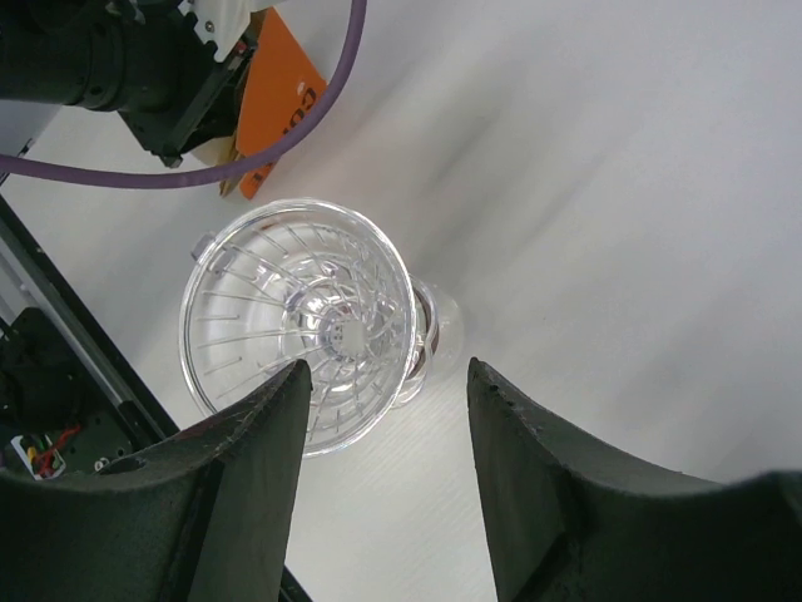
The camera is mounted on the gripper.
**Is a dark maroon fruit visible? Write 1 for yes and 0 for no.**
0

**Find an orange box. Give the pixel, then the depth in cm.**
x=283, y=94, 38 cm

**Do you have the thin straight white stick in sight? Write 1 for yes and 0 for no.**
0

